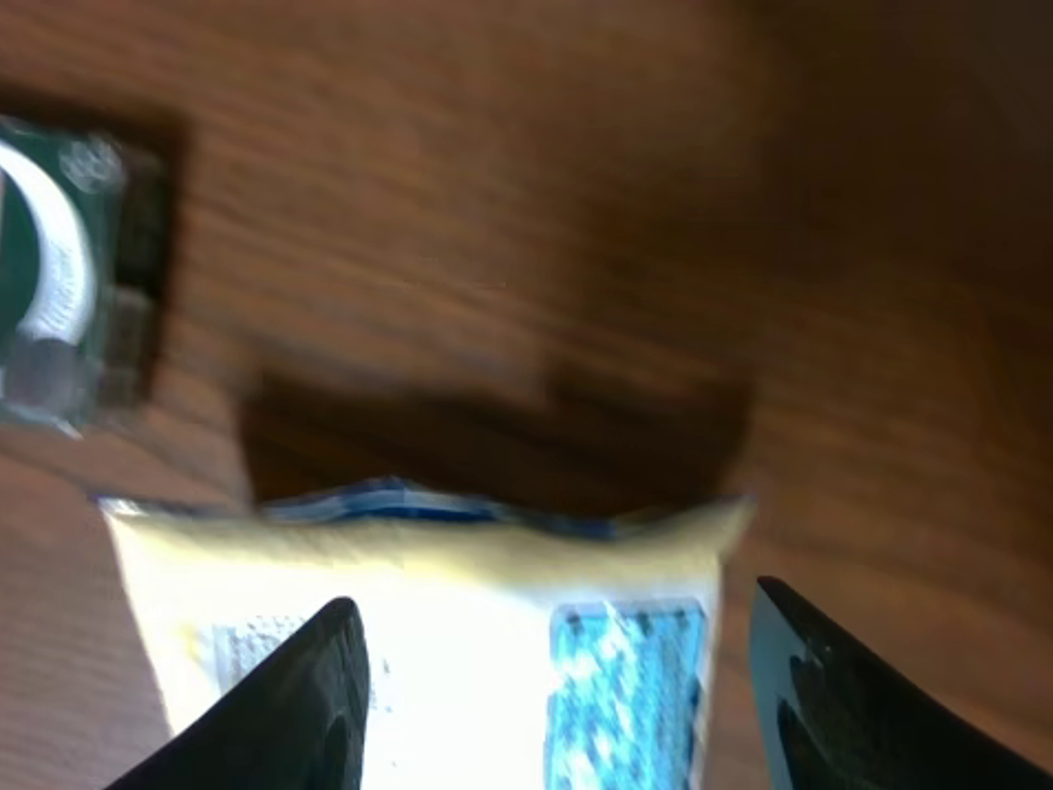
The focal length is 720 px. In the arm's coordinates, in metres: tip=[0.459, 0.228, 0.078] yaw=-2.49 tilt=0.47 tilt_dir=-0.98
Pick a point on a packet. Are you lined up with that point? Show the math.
Packet: at (524, 599)
Going straight down, the gripper lands at: (533, 589)
Error right in the picture ≈ -0.001 m
Error up in the picture ≈ -0.002 m
Picture right, in the arm's axes = (cos(yaw), sin(yaw)) = (cos(-2.49), sin(-2.49)) = (-0.795, -0.606)
Picture up, in the arm's axes = (-sin(yaw), cos(yaw)) = (0.606, -0.795)
Move = error right × picture right + error up × picture up = -0.001 × (-0.795, -0.606) + (-0.002) × (0.606, -0.795) = (0.000, 0.002) m
Goal = tip + move = (0.459, 0.228) + (0.000, 0.002) = (0.459, 0.230) m
Length of the move = √(0.000² + 0.002²) = 0.002 m
Lined up (within 0.02 m)? 0.002 < 0.02, so yes
